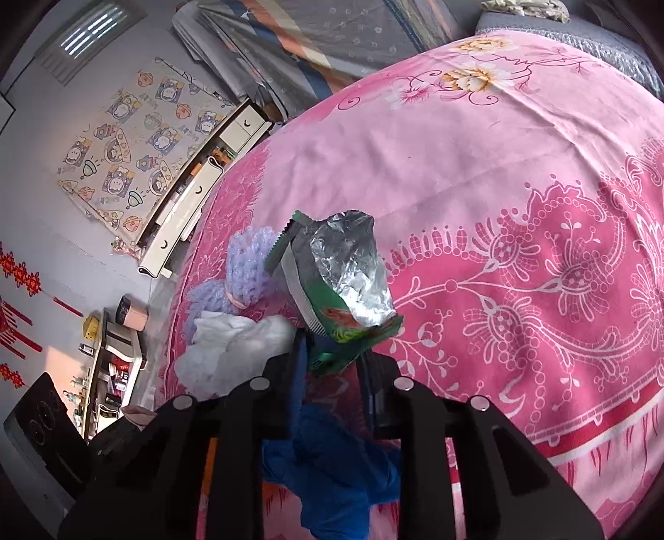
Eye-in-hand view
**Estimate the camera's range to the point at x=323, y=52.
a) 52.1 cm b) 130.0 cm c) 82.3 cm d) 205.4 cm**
b

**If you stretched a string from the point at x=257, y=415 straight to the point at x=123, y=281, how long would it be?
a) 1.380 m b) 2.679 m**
b

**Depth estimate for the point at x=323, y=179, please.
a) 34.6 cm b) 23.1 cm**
b

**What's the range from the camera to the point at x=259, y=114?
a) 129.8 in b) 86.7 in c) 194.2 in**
b

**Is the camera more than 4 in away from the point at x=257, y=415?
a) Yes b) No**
b

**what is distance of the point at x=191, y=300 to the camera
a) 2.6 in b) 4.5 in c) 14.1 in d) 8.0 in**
d

